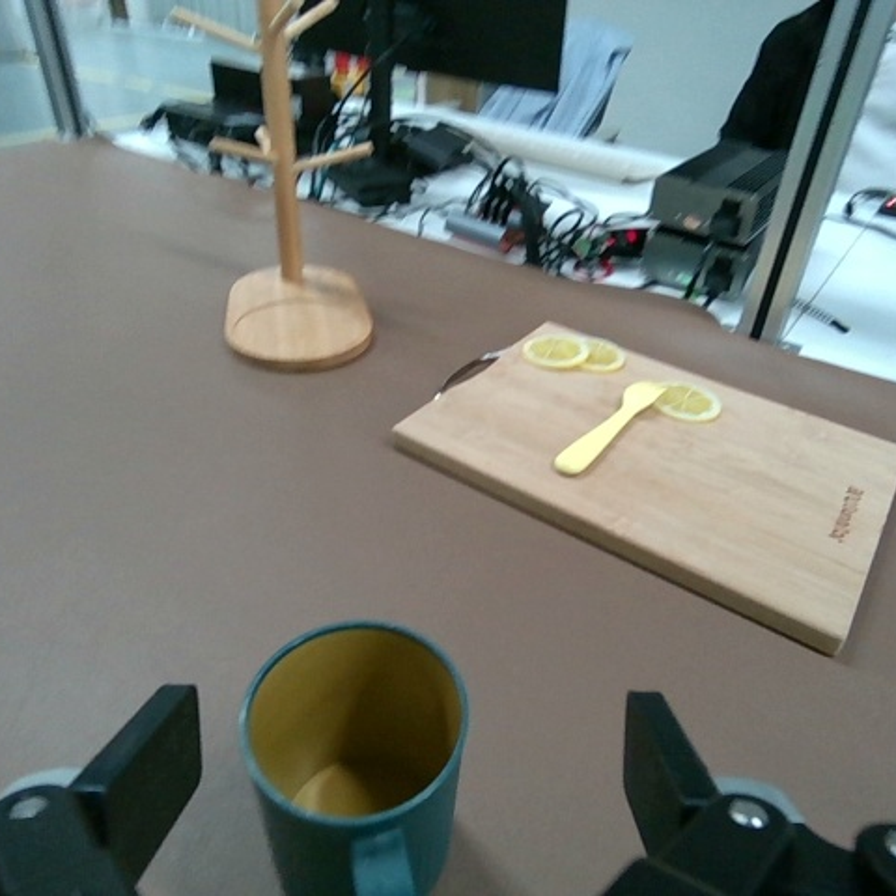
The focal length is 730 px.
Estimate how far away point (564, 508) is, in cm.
48.3
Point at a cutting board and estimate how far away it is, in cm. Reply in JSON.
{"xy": [758, 504], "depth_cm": 49.7}
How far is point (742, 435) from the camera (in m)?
0.565
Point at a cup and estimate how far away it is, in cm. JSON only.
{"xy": [351, 719], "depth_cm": 32.4}
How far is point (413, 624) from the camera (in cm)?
41.7
